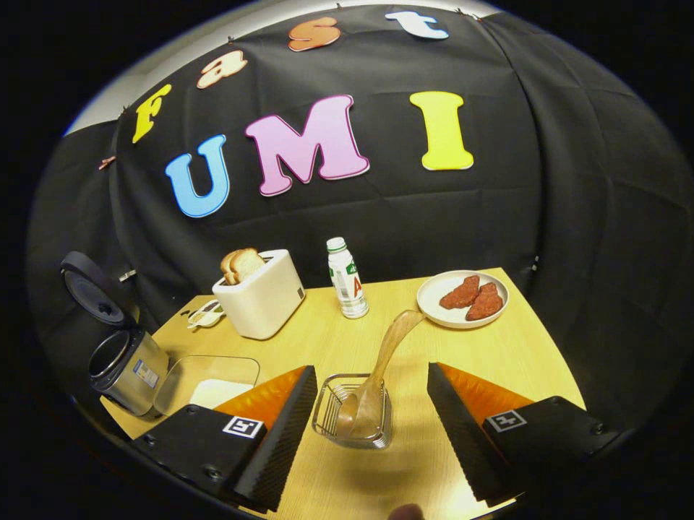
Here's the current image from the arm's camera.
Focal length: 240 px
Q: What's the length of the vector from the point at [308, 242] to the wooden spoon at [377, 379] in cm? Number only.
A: 58.5
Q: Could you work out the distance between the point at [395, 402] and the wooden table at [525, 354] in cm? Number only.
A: 22.6
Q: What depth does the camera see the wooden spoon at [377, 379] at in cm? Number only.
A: 20.9
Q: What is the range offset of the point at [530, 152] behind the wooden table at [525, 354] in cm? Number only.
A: 22.8
